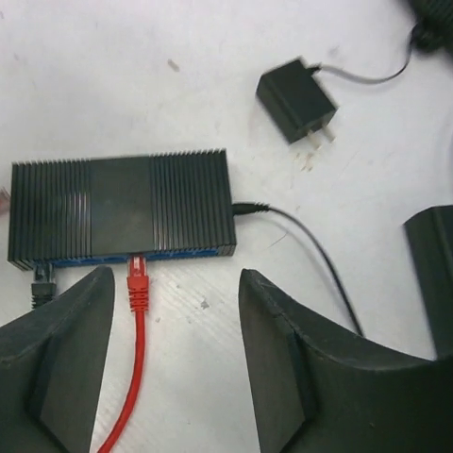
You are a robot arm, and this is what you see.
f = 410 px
How far should the jaws open to grab the black ribbed plastic switch box at (102,209)? Answer in inches. Roughly 2.6 inches
How long is the black ribbed plastic switch box at (102,209), as best you can tell? Answer in inches. Roughly 5.4 inches
Please report the distance between the lens and the black ribbed plastic switch box at (102,209). Answer in inches. Roughly 10.1 inches
What is the distance between the camera and the black power lead at (241,208)? Answer in inches. Roughly 10.5 inches
